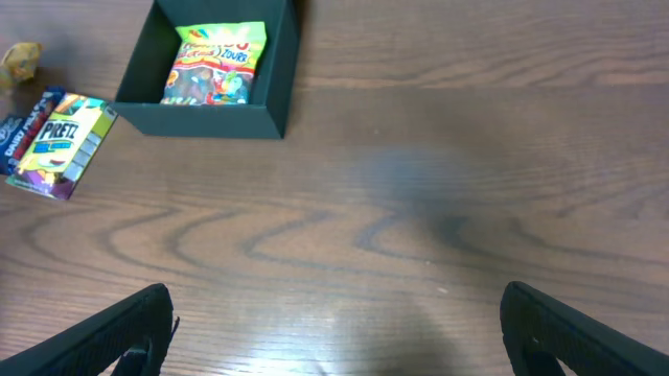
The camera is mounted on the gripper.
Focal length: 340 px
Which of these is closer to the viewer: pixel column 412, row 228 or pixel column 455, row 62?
pixel column 412, row 228

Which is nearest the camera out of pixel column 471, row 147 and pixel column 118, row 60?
pixel column 471, row 147

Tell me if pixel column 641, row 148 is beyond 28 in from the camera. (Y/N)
N

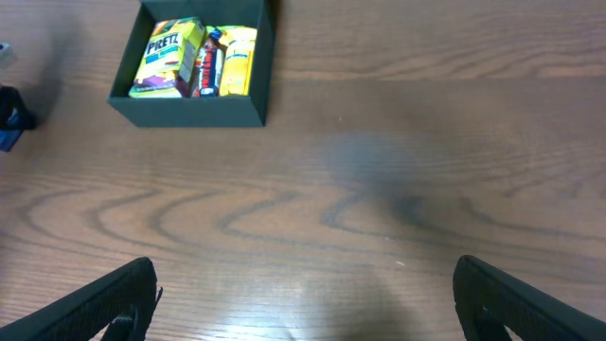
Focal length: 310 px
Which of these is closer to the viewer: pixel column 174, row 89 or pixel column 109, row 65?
pixel column 174, row 89

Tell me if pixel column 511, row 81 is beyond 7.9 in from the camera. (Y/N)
Y

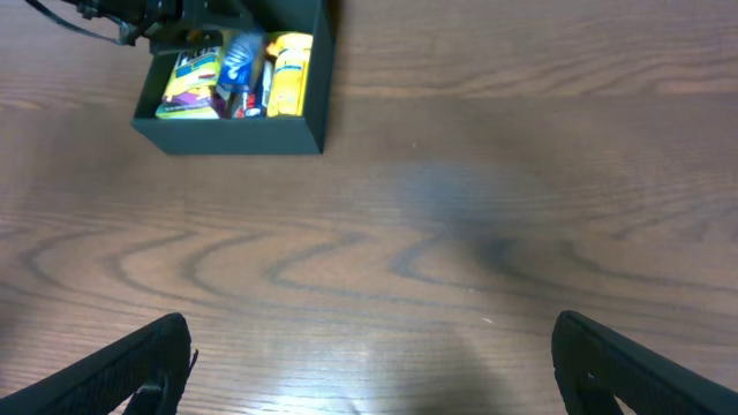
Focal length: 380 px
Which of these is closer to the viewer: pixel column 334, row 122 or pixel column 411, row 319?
pixel column 411, row 319

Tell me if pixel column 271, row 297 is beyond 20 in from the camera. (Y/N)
N

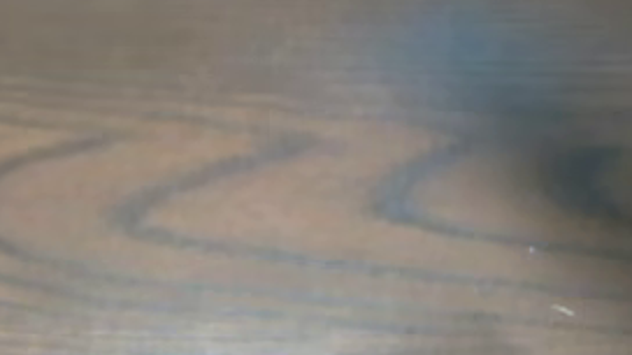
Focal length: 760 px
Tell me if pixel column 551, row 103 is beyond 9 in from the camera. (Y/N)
Y

